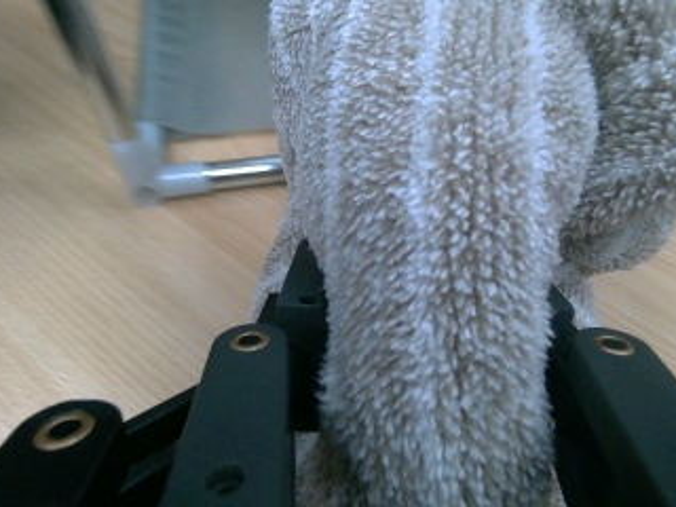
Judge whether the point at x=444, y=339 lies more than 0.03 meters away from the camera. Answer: yes
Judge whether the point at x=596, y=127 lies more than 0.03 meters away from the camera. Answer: yes
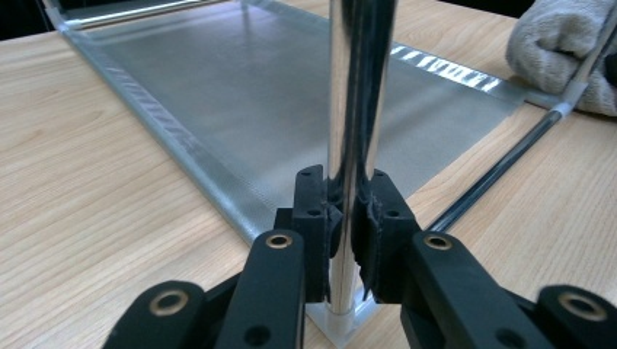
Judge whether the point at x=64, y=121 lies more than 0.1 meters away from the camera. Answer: yes
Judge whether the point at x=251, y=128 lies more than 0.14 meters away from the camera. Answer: yes
